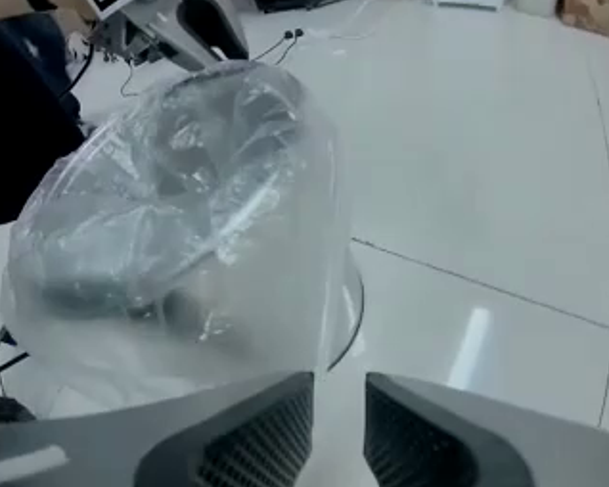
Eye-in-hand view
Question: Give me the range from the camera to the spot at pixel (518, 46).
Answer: 64.3 centimetres.

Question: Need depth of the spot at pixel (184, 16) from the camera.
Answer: 26.2 centimetres.

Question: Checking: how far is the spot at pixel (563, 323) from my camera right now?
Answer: 29.0 centimetres.

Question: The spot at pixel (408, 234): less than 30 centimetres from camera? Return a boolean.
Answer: False

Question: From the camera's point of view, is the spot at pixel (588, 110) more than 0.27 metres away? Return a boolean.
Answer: True

